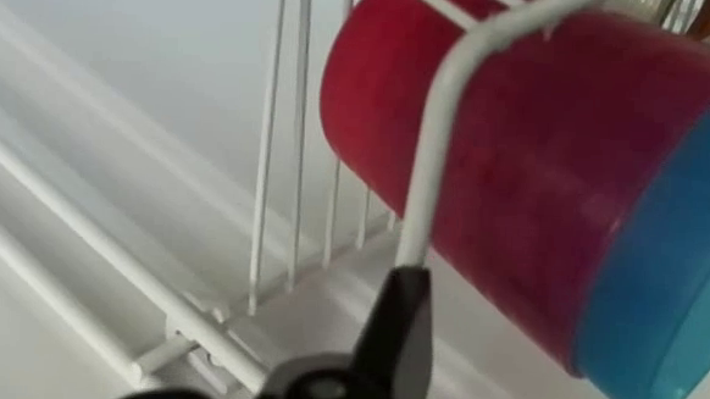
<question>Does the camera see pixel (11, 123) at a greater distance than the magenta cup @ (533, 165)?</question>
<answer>yes</answer>
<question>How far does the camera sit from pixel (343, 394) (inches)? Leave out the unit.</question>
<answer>4.6</answer>
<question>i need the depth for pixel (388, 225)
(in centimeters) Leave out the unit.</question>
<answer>30.2</answer>
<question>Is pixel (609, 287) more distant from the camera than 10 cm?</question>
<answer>yes</answer>
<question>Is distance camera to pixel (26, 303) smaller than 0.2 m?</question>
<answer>no</answer>
